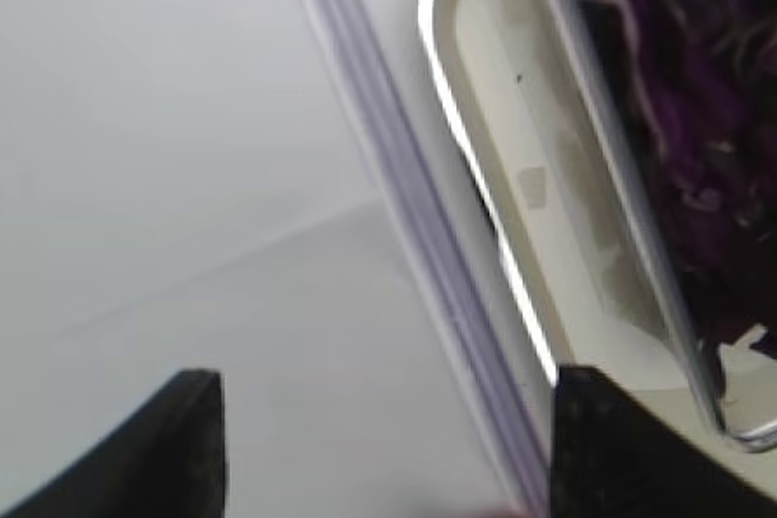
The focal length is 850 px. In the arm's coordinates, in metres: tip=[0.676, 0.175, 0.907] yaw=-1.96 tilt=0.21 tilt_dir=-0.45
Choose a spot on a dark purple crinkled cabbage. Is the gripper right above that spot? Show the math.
Dark purple crinkled cabbage: pixel (767, 28)
Going straight down, the gripper lands at: (377, 261)
Error right in the picture ≈ 0.091 m
Error up in the picture ≈ 0.060 m
Picture right, in the arm's axes = (cos(yaw), sin(yaw)) = (cos(-1.96), sin(-1.96)) = (-0.379, -0.925)
Picture up, in the arm's axes = (-sin(yaw), cos(yaw)) = (0.925, -0.379)
Move = error right * picture right + error up * picture up = 0.091 * (-0.379, -0.925) + 0.060 * (0.925, -0.379) = (0.021, -0.107) m
Goal = tip + move = (0.676, 0.175) + (0.021, -0.107) = (0.697, 0.068) m
Distance to move = sqrt(0.021^2 + (-0.107)^2) = 0.109 m
Lined up (within 0.02 m)? 0.109 >= 0.02, so no
